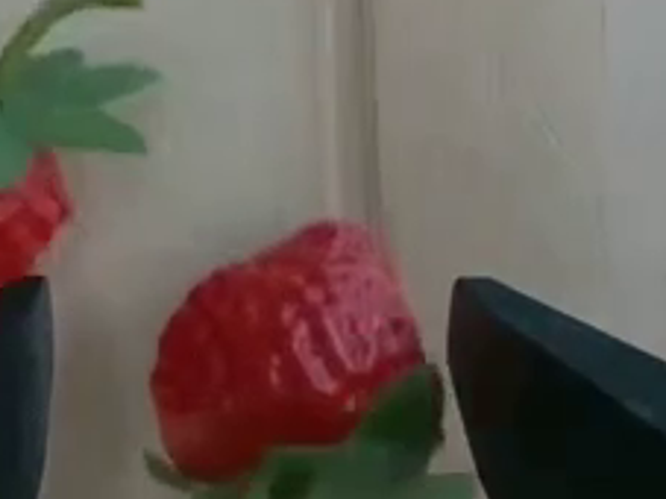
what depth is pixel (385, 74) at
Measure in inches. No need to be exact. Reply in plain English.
Pixel (385, 74) sits 5 in from the camera.
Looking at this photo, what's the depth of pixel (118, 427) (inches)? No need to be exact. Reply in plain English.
The range from the camera to pixel (118, 427) is 5 in.
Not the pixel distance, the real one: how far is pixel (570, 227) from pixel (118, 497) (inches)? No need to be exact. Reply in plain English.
Measured in 3D, the distance from pixel (570, 227) to pixel (118, 497) is 3 in.
